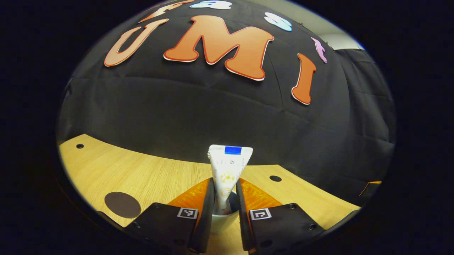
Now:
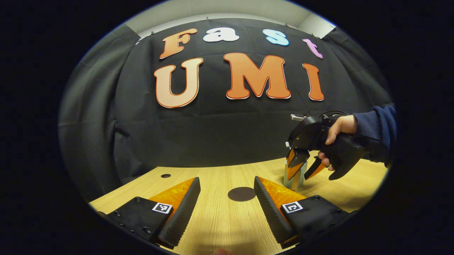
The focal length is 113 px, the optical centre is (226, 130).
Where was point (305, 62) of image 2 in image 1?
[303, 54]
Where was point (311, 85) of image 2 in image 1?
[300, 80]
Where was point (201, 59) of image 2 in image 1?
[166, 19]
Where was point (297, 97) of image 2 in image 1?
[273, 86]
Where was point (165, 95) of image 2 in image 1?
[112, 54]
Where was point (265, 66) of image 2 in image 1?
[241, 34]
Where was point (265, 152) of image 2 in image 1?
[194, 150]
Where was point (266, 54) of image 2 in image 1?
[252, 25]
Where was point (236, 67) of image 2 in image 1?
[198, 26]
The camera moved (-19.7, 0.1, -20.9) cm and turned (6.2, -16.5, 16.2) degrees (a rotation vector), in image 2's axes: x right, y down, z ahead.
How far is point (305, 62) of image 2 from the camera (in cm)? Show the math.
Match in image 1: (303, 54)
Lens distortion: too large to triangulate
Depth ≈ 53.1 cm
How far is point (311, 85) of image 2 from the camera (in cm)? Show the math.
Match in image 1: (300, 80)
Lens distortion: too large to triangulate
Depth ≈ 56.5 cm
